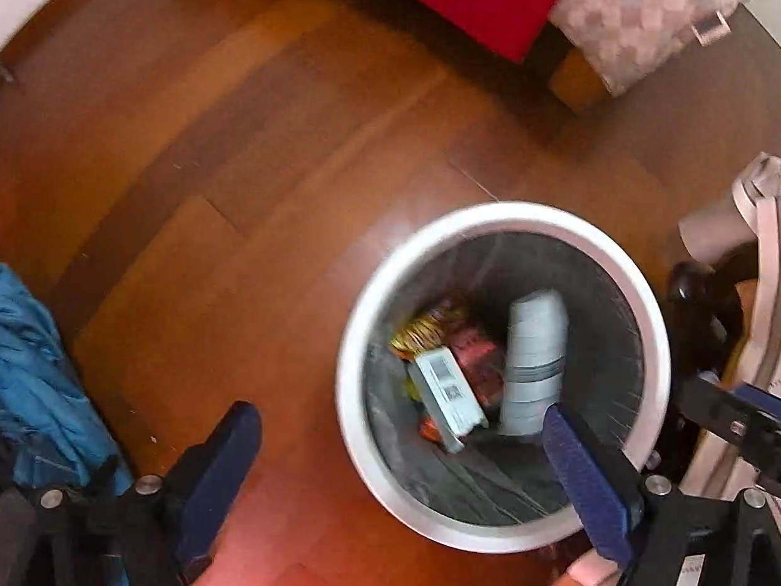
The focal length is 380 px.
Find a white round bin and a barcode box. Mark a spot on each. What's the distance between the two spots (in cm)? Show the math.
White round bin: at (500, 529), depth ≈ 22.6 cm
Barcode box: at (447, 392), depth ≈ 38.3 cm
Gap in the image plane ≈ 6.8 cm
Depth gap = 38.3 - 22.6 = 15.7 cm
Straight-line distance = √(gap in the image plane² + depth gap²) = √(6.8² + 15.7²) = 17.1 cm
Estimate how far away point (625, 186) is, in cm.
57.2
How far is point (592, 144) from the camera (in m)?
0.579
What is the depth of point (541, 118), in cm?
57.5
